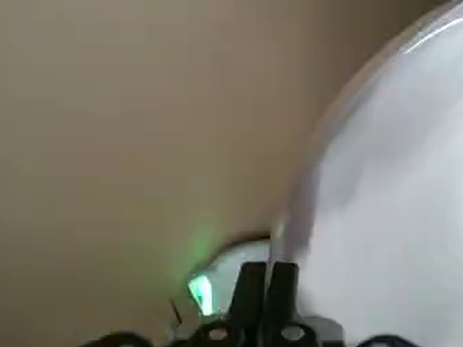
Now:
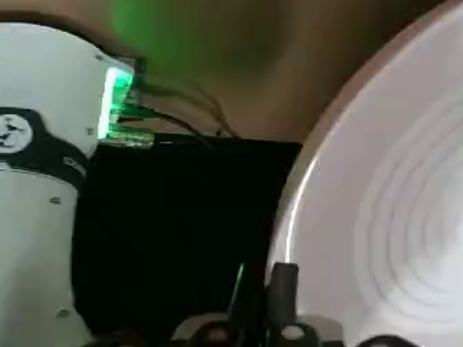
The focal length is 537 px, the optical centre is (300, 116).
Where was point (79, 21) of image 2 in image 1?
hidden
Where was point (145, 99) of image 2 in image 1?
hidden
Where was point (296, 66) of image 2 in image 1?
out of view
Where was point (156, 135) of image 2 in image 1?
hidden
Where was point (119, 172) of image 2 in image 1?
out of view
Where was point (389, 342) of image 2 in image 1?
on the gripper
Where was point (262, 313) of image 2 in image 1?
on the gripper
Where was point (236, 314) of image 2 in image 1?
on the gripper
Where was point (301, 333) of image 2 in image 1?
on the gripper
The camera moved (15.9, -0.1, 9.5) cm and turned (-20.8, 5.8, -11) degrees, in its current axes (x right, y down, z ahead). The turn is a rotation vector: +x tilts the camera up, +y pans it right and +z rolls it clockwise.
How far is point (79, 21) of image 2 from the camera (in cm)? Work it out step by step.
Same point in image 1: hidden, so can't triangulate
Estimated depth ≈ 50.3 cm
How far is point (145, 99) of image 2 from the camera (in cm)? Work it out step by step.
Same point in image 1: hidden, so can't triangulate
Estimated depth ≈ 64.8 cm
